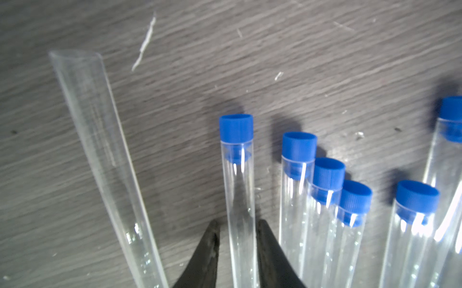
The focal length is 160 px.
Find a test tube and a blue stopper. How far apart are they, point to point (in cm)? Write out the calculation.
Test tube: pixel (242, 233), depth ≈ 9.2 cm
Blue stopper: pixel (417, 196), depth ≈ 8.3 cm
Difference across the image ≈ 9.3 cm
Depth difference = 9.2 - 8.3 = 0.9 cm
Distance = √(difference across the image² + depth difference²) = √(9.3² + 0.9²) = 9.3 cm
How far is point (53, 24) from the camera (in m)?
0.066
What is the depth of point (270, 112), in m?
0.080
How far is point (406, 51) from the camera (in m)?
0.076
